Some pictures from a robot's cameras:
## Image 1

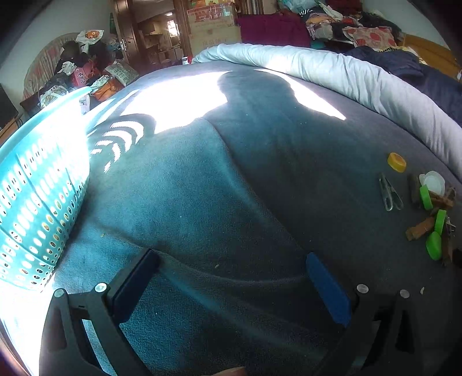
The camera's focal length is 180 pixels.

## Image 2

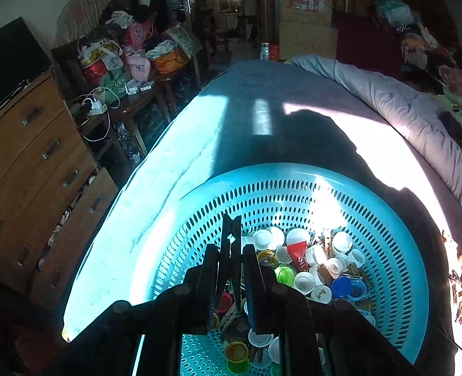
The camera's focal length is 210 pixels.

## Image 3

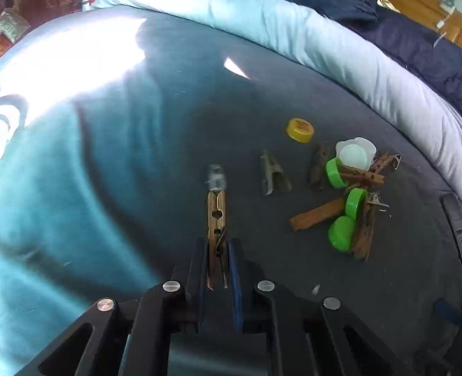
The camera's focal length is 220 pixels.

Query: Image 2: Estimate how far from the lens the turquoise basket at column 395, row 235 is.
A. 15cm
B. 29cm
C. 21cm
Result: C.
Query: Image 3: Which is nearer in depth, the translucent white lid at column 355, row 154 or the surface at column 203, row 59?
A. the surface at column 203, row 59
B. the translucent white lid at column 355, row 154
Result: B.
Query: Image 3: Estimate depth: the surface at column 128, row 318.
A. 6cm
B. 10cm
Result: A.
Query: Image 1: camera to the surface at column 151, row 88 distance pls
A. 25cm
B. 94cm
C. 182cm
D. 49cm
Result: D.
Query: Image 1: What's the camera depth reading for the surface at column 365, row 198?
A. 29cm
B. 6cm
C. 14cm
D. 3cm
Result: C.
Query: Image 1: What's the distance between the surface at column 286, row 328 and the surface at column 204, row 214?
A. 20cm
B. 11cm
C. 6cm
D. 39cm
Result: B.
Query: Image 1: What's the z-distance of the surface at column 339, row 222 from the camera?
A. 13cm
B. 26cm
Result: A.
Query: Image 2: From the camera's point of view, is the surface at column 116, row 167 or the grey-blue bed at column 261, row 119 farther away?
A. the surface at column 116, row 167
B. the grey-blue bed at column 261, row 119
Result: A.
